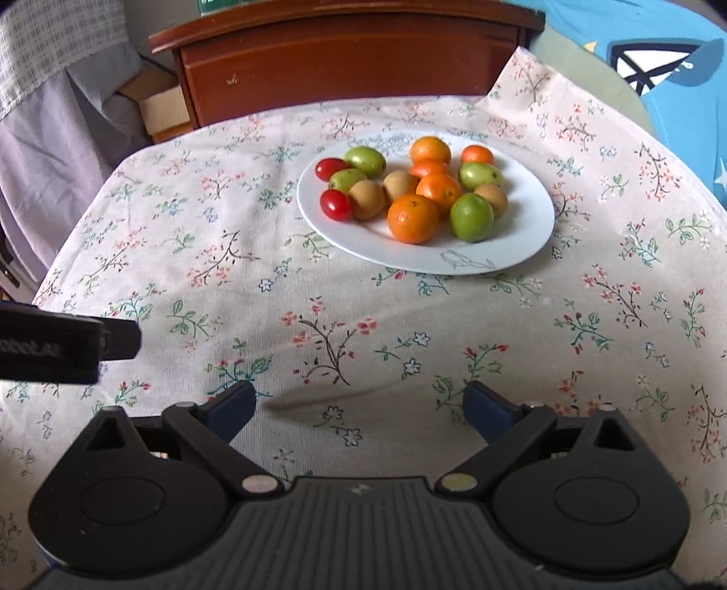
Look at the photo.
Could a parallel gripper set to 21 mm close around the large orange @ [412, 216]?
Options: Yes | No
No
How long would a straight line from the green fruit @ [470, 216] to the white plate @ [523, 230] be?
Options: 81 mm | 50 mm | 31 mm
50 mm
